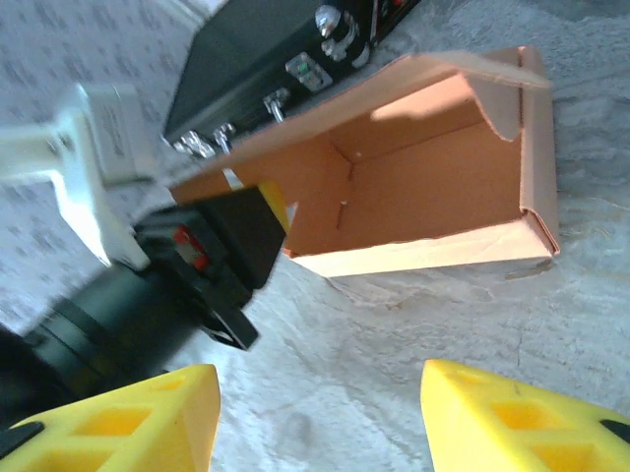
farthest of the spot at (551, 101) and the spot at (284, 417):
the spot at (284, 417)
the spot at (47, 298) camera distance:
616 millimetres
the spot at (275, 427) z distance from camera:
276 millimetres
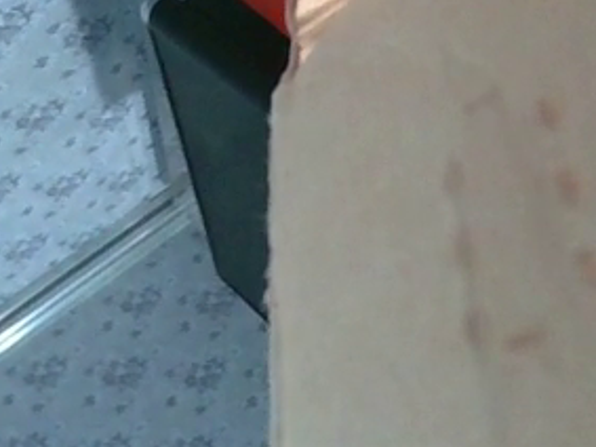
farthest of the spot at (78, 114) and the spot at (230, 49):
the spot at (78, 114)
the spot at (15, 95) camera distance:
695 millimetres
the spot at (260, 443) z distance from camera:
865 millimetres
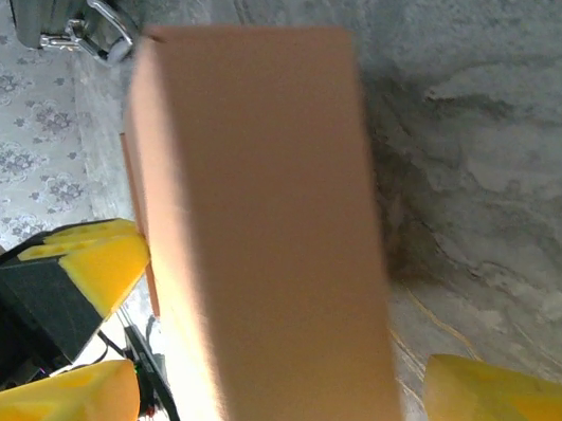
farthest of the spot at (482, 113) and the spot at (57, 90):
the spot at (57, 90)
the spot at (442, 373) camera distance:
83 millimetres
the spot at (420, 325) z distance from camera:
116 millimetres
